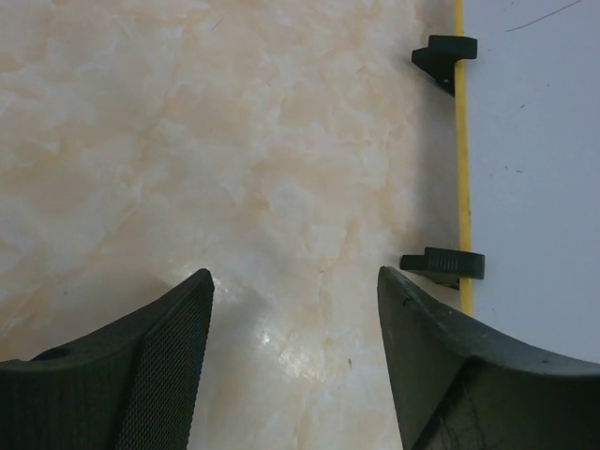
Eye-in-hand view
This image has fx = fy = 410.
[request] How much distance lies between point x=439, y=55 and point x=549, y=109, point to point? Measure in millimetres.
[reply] 76 millimetres
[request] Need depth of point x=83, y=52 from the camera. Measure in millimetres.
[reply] 163 millimetres
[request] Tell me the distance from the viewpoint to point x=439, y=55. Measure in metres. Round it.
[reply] 0.26 metres
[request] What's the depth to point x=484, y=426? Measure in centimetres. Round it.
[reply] 6 centimetres
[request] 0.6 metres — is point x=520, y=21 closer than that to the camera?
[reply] Yes
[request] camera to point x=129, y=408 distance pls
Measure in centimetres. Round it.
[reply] 7 centimetres
